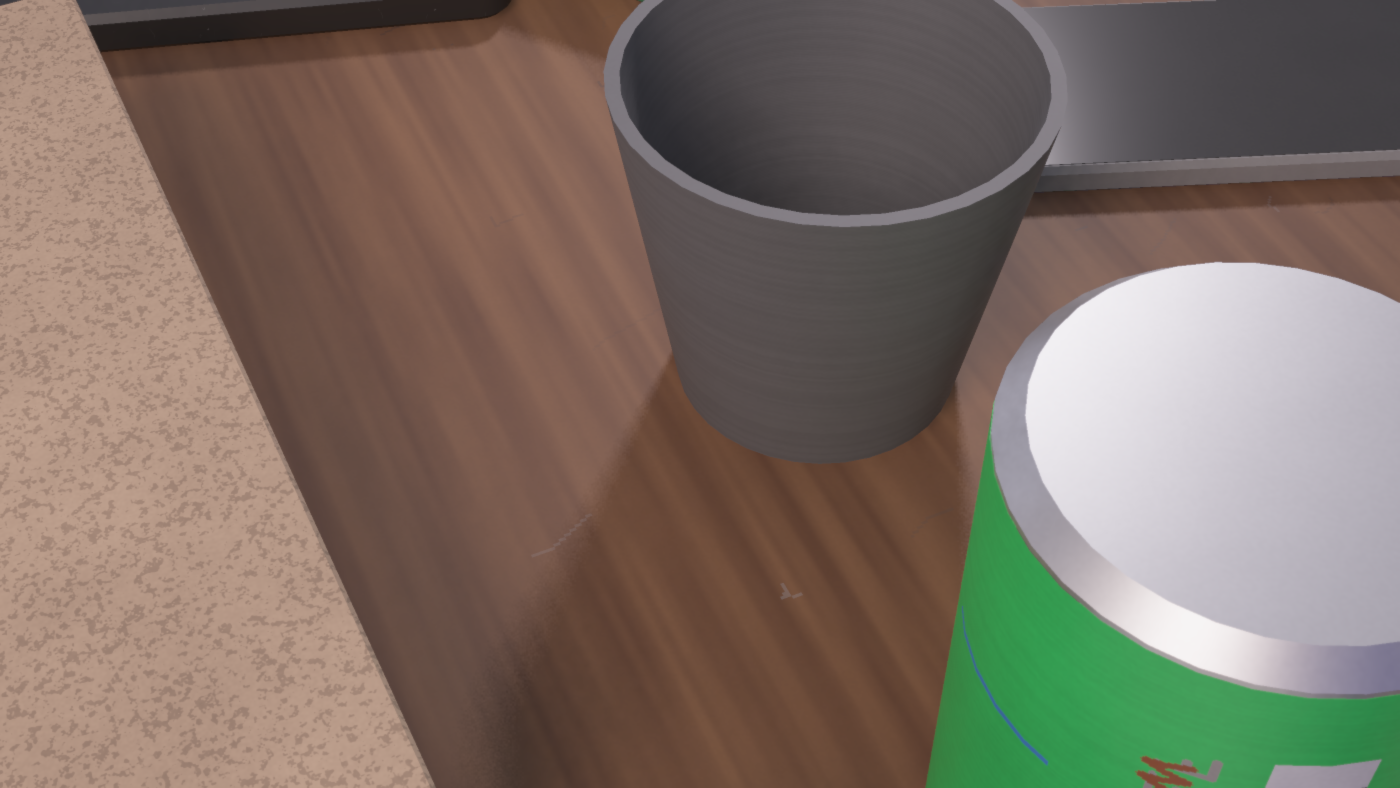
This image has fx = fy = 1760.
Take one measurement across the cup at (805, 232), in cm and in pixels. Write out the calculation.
True size ≈ 7.1 cm
Edge pixels: (641, 232), (1016, 232)
Apparent size = 1016 - 641 = 375 px
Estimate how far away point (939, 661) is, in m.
0.34
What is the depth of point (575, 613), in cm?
34.4
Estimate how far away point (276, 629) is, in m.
0.28
